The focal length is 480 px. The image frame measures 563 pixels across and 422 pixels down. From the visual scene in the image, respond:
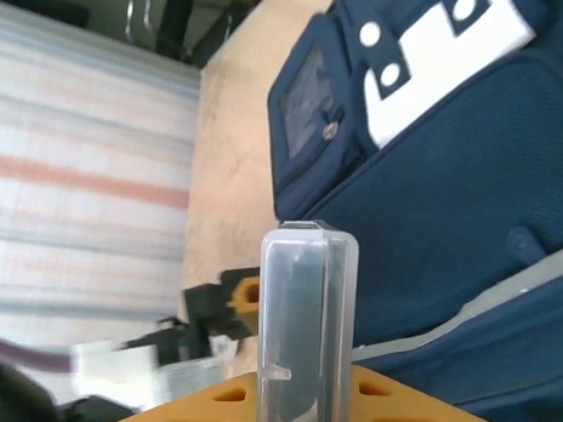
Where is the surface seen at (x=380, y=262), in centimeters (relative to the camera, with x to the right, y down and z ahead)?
(5.9, 3.1, 28.5)

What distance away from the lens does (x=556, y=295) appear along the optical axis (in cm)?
19.1

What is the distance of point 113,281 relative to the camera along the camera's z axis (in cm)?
84.9

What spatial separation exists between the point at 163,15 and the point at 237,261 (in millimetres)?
2700

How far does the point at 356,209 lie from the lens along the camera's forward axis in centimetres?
31.0

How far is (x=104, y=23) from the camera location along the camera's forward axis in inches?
117.73

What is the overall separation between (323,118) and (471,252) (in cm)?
18.5

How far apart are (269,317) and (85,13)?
3.311 meters

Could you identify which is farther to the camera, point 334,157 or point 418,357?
point 334,157

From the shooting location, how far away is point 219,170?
78.1 centimetres

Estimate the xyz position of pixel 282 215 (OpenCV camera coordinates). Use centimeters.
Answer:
(0.1, 0.4, 40.9)

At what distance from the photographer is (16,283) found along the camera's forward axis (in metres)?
0.773

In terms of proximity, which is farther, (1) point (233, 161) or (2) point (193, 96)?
(2) point (193, 96)

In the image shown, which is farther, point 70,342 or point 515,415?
point 70,342

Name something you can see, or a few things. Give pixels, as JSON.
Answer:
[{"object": "thin clear case", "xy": [308, 318]}]

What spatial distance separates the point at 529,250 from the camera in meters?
0.207

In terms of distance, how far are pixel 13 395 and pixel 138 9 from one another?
10.211 feet

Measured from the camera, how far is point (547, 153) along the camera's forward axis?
205 millimetres
